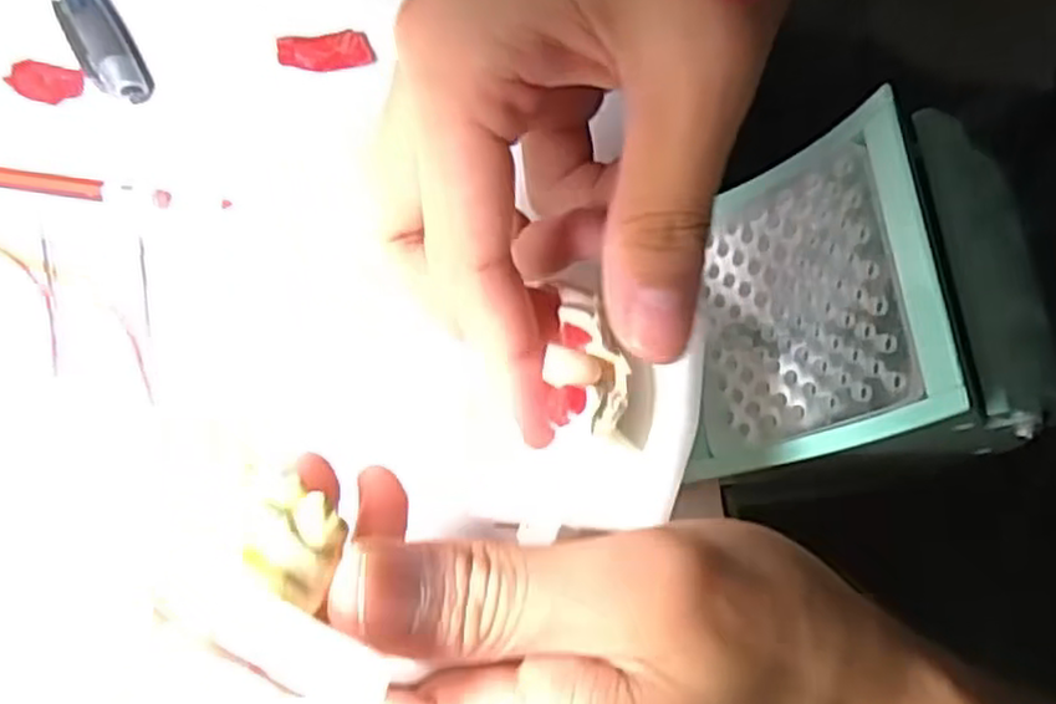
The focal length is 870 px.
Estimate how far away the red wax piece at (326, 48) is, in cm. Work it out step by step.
Edge pixels: (277, 58), (373, 48)
True size ~ 3.1 cm
Size in pixels = sqrt((373 - 277)**2 + (58 - 48)**2) = 97 px
Depth = focal length * true size / size in pixels = 870 * 3.1 / 97 = 27.8 cm
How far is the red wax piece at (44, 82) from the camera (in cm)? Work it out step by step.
Edge pixels: (5, 76), (83, 93)
True size ~ 2.5 cm
Size in pixels = sqrt((83 - 5)**2 + (93 - 76)**2) = 80 px
Depth = focal length * true size / size in pixels = 870 * 2.5 / 80 = 27.2 cm
